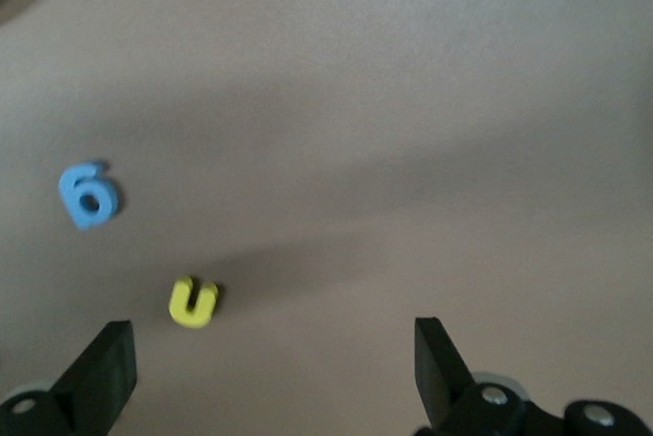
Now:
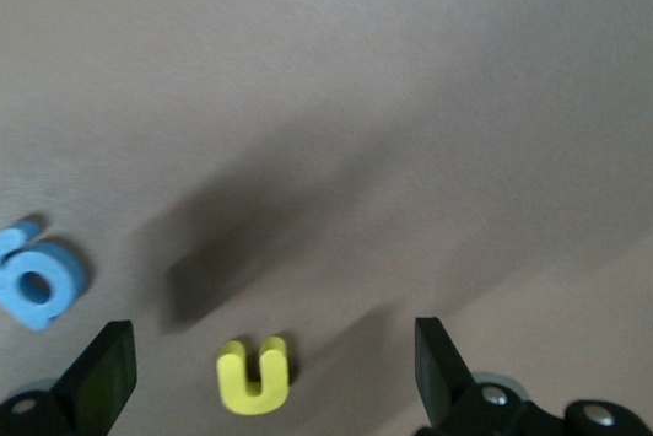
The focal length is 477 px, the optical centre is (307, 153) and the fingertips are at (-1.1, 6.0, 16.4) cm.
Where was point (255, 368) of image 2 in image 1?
[195, 297]
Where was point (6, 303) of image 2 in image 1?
[70, 209]
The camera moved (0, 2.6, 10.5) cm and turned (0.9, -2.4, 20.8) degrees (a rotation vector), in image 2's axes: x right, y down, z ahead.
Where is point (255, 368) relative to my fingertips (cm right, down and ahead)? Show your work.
Same point in image 1: (195, 297)
Lens distortion: small
Without the rotation = (195, 297) rotated by (-0.9, 2.4, -20.8) degrees = (274, 331)
Parallax in y = 331 - 368 = -37 px
Pixels from centre = 331 - 153 = 178 px
Depth = (focal length * move down - pixels from centre * move ahead) / parallax = (477 * 2.6 - 178 * 10.5) / (-37) = (1240.2 - 1869) / (-37) = -628.8 / (-37) = 17.0 cm
Right of the camera = (x - centre x) * depth / focal length = (255 - 307) * 17.0 / 477 = -1.9 cm
Down from the camera = (y - centre y) * depth / focal length = (368 - 153) * 17.0 / 477 = 7.7 cm
From the fingertips = (right, down, depth) - fingertips = (-1.9, 7.7, 17.0) - (-1.1, 6.0, 16.4) = (-0.8, 1.7, 0.6) cm
Would the fingertips close on that exact spot? no
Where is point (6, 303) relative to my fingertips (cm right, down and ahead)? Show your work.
Same point in image 1: (70, 209)
Lens distortion: small
Without the rotation = (70, 209) rotated by (-0.9, 2.4, -20.8) degrees = (129, 291)
Parallax in x = 129 - 6 = 123 px
Pixels from centre = 129 - 307 = -178 px
Depth = (focal length * move right - pixels from centre * move ahead) / parallax = (477 * 0 - (-178) * 10.5) / 123 = (0 - (-1869)) / 123 = 1869 / 123 = 15.2 cm
Right of the camera ~ -9.7 cm
Down from the camera ~ 4.9 cm
From the fingertips = (right, down, depth) - fingertips = (-9.7, 4.9, 15.2) - (-1.1, 6.0, 16.4) = (-8.6, -1.1, -1.2) cm
Would the fingertips close on that exact spot? no
